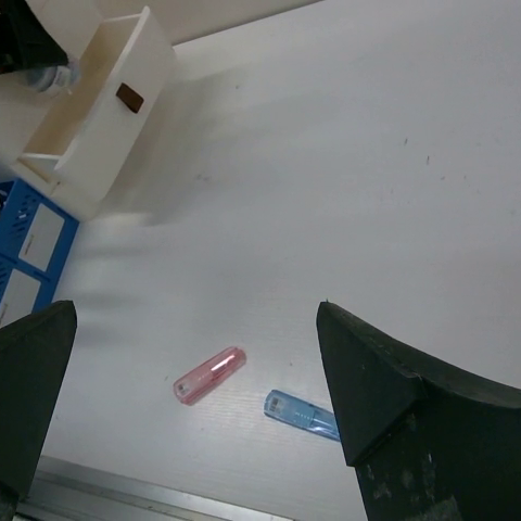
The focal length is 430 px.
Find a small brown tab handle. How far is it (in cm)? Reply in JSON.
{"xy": [127, 94], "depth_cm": 54.6}
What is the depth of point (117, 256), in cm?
60.6
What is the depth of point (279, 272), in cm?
48.3
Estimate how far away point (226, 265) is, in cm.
51.9
